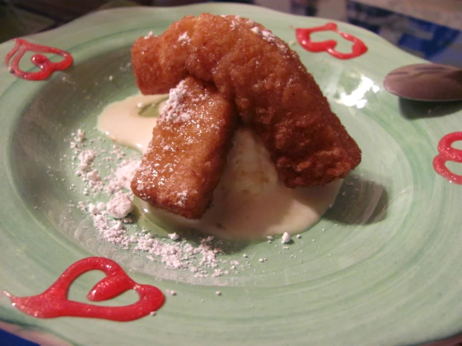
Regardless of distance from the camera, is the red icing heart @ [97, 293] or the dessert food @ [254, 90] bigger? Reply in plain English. Taking the red icing heart @ [97, 293] and the dessert food @ [254, 90] at their real sizes, the bigger is the dessert food.
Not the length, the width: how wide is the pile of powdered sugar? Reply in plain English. The real width of the pile of powdered sugar is roughly 0.038m.
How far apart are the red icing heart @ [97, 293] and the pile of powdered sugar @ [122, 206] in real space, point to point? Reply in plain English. The distance separating the red icing heart @ [97, 293] and the pile of powdered sugar @ [122, 206] is roughly 0.059m.
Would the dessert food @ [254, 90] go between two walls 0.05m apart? yes
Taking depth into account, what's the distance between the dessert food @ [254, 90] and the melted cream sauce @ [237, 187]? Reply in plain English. Taking depth into account, the dessert food @ [254, 90] and the melted cream sauce @ [237, 187] are 0.047m apart.
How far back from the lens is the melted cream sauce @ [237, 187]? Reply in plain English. From the look of it, the melted cream sauce @ [237, 187] is 0.264m from the camera.
